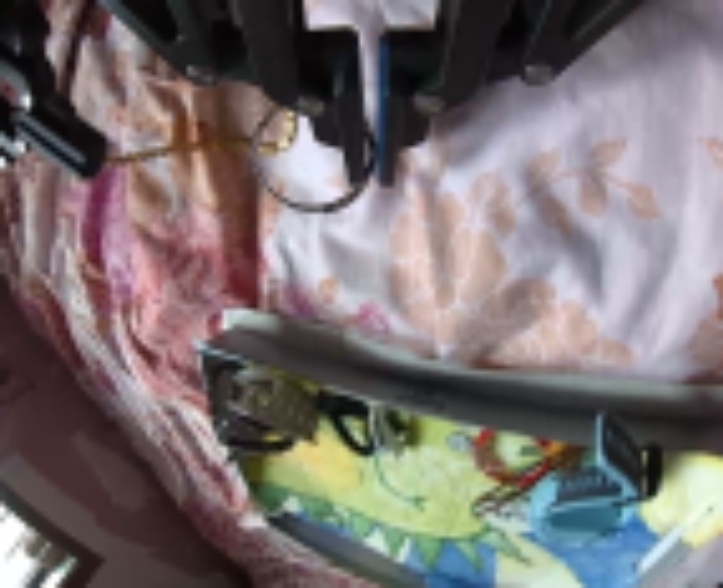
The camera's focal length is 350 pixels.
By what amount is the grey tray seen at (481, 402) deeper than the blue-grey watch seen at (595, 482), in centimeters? 4.2
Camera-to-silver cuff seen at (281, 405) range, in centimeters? 19.6
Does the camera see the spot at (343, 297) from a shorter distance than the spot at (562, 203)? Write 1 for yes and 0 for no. 0
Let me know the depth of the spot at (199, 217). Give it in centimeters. 18.9
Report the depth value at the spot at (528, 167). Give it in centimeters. 10.4
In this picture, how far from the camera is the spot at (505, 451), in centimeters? 17.0
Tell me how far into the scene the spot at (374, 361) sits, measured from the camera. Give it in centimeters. 18.8
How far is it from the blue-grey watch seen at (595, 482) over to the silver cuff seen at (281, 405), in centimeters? 16.9
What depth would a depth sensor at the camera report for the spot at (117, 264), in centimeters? 25.1
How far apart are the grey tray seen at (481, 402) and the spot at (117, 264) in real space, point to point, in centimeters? 29.4
